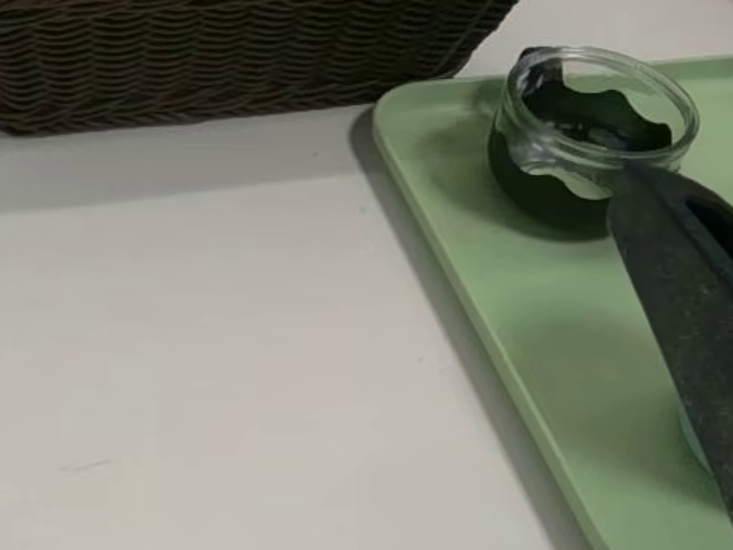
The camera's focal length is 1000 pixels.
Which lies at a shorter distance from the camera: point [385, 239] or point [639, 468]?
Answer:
point [639, 468]
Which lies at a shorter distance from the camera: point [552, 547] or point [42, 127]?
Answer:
point [552, 547]
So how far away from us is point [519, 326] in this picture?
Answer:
39.5 cm
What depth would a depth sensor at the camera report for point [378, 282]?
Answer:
40.3 cm
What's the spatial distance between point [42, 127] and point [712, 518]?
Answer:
29.6 cm
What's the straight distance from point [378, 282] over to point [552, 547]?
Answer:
11.8 cm
